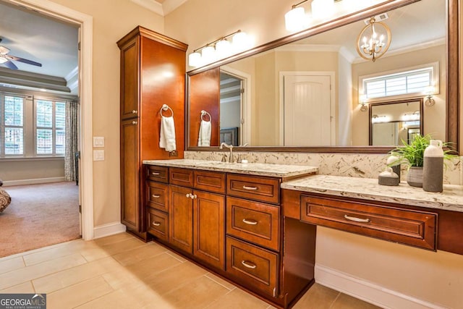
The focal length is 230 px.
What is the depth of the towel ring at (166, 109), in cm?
269.1
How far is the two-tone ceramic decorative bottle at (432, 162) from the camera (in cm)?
110.4
